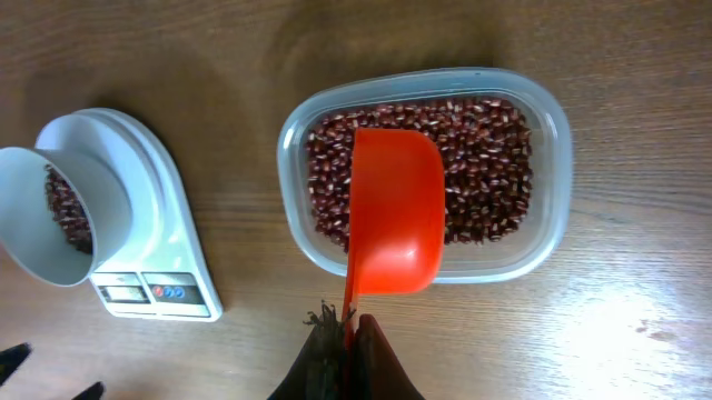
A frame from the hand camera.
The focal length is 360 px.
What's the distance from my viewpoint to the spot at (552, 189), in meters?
0.186 meters

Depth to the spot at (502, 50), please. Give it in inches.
9.3 inches

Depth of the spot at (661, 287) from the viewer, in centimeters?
24.9 centimeters

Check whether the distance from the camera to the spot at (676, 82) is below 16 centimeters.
No

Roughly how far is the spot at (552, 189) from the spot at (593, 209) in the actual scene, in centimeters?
8.9 centimeters

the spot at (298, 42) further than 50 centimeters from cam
No

